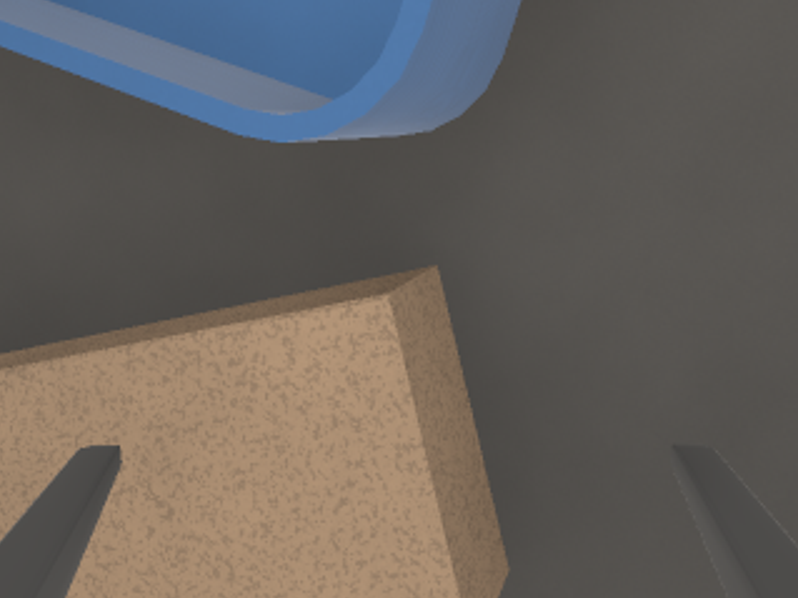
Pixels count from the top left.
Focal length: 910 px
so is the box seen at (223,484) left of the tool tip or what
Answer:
yes
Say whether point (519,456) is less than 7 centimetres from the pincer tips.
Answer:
yes
